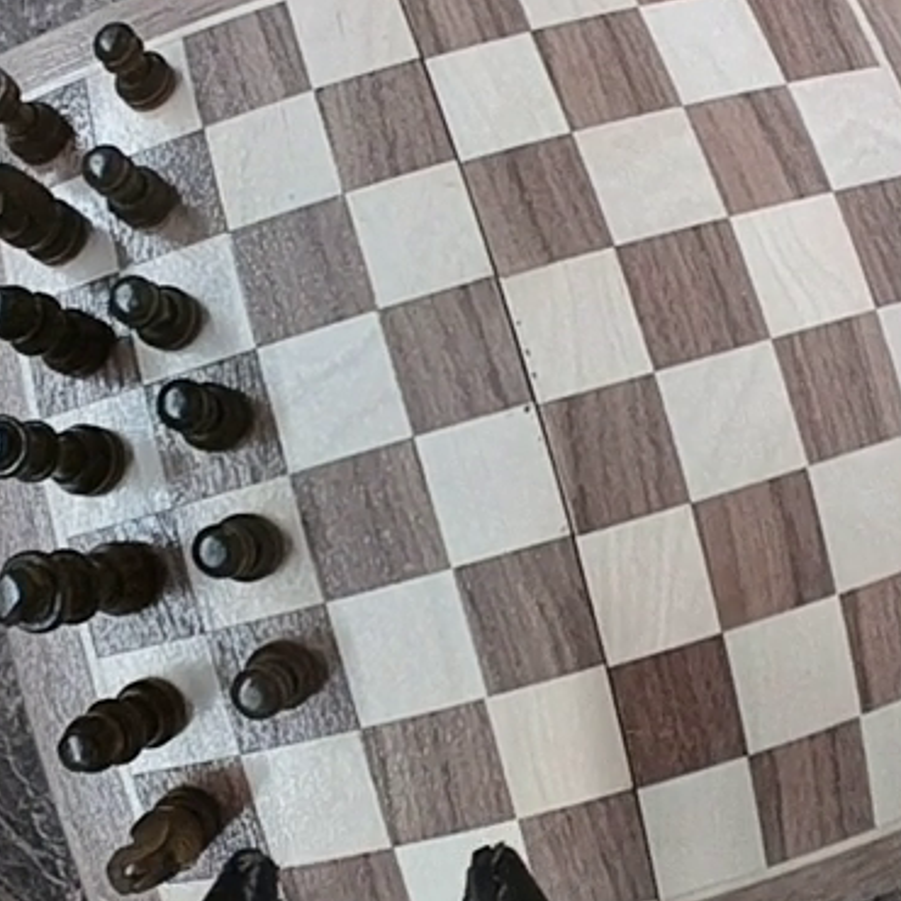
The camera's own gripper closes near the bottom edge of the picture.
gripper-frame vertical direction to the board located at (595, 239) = up
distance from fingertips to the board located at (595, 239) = 0.147 m
